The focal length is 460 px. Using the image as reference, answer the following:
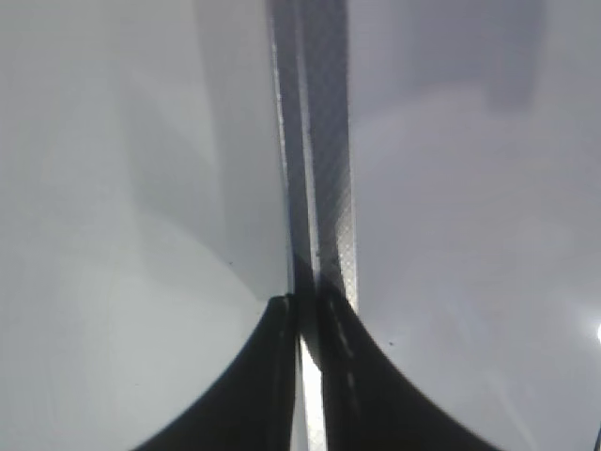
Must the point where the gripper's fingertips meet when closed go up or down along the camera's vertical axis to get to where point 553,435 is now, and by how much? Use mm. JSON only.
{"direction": "down", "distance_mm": 46}

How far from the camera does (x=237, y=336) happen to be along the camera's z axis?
0.440 ft

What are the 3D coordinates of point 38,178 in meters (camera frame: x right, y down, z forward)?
(-0.064, -0.008, 0.114)

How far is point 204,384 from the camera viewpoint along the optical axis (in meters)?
0.139

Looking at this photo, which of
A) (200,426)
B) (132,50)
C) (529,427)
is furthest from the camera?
(529,427)

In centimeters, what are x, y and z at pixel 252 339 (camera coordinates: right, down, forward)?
(-1.0, 2.6, 9.4)

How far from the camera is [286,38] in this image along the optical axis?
11.5cm

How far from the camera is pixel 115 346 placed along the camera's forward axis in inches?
5.20

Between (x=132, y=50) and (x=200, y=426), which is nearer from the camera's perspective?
(x=200, y=426)

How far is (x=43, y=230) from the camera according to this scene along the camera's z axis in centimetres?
11.9

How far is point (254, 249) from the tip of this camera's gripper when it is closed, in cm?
2.9

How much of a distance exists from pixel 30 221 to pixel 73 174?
0.017m

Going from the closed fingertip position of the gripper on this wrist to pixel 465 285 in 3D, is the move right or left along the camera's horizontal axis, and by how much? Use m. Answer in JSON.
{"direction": "right", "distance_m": 0.049}

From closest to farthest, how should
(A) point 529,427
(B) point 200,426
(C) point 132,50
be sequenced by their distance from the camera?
(B) point 200,426 → (C) point 132,50 → (A) point 529,427

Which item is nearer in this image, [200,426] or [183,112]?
[200,426]

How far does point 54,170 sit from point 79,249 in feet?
0.070

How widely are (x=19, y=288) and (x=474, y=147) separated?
0.129 m

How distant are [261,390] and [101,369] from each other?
7.9cm

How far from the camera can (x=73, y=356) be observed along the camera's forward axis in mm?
132

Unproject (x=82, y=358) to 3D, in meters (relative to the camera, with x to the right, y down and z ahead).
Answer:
(-0.062, 0.042, 0.132)

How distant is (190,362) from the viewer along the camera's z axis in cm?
13.6

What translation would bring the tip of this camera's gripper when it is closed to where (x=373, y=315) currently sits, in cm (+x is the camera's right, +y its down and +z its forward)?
(2.0, -0.3, 2.4)

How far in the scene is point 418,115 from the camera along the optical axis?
0.406ft

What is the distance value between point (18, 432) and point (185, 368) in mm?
55

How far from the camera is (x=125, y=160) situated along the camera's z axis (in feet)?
0.374

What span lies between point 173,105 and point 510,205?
0.324 feet

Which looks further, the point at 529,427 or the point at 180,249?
the point at 529,427
